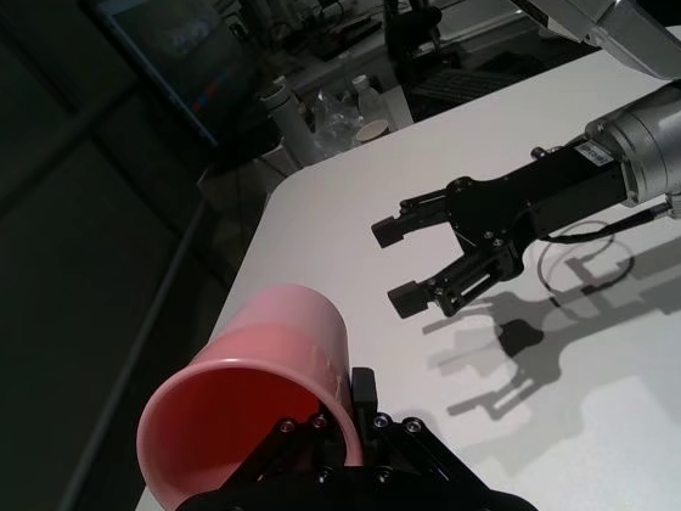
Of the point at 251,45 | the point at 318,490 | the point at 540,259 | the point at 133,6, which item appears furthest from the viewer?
the point at 251,45

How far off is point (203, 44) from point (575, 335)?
1.20m

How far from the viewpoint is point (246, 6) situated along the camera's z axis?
279.4cm

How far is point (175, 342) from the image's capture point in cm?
129.4

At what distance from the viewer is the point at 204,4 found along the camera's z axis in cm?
139.4

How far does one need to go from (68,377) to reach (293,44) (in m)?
1.67

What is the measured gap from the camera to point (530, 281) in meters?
0.40

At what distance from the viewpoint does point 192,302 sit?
1.42 meters

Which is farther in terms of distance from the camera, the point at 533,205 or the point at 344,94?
the point at 344,94

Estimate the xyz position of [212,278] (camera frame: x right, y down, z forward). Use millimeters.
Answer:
(-425, 74, 1562)

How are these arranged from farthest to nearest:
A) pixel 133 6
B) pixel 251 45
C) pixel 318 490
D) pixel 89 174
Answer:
pixel 251 45 > pixel 89 174 > pixel 133 6 > pixel 318 490

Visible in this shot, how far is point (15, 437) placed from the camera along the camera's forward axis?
2.599ft

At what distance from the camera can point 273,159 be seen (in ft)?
3.94

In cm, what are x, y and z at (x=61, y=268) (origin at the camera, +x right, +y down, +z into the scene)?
(-60.9, 2.8, 100.9)

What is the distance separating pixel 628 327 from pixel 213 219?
3.805 feet

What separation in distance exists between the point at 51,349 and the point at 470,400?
34.67 inches

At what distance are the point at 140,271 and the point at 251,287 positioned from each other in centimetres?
76.4

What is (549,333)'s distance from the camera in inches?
13.95

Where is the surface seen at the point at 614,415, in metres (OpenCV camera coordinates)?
(0.164, 0.096, 0.292)

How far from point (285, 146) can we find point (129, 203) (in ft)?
1.58

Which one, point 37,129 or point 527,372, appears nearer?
point 527,372

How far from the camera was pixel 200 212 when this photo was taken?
1.30m

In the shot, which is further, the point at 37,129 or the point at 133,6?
the point at 37,129
